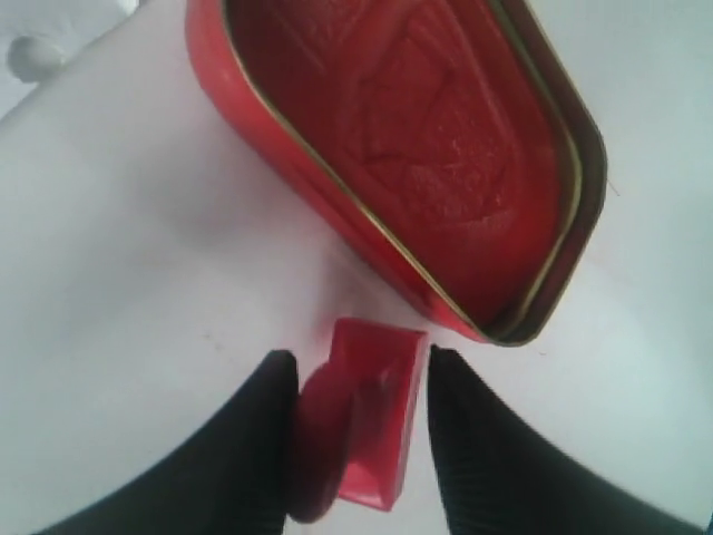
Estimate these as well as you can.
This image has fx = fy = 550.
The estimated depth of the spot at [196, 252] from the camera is 124 mm.
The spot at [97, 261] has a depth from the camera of 113 mm.
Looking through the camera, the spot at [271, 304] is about 135 mm away.
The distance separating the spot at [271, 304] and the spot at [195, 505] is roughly 61 mm.
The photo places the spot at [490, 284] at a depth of 168 mm.
